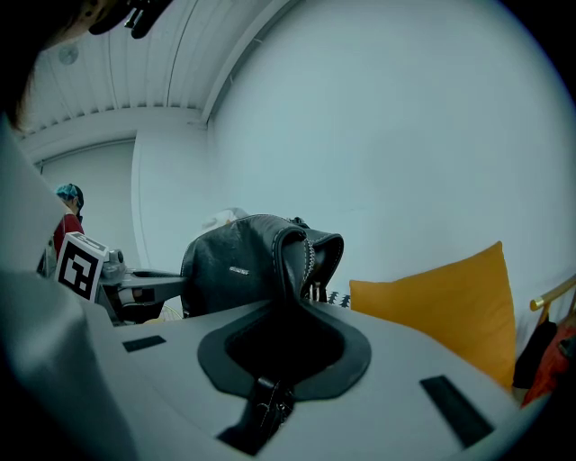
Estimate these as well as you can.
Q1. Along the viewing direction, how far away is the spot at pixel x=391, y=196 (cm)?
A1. 37.0 centimeters

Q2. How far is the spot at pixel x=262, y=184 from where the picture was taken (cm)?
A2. 85.1 centimeters

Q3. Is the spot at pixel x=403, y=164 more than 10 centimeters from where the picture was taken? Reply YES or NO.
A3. YES

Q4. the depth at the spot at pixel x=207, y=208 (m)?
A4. 1.605 meters

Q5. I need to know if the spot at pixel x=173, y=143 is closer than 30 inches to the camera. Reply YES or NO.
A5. NO

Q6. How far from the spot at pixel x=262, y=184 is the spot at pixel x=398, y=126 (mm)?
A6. 758 millimeters

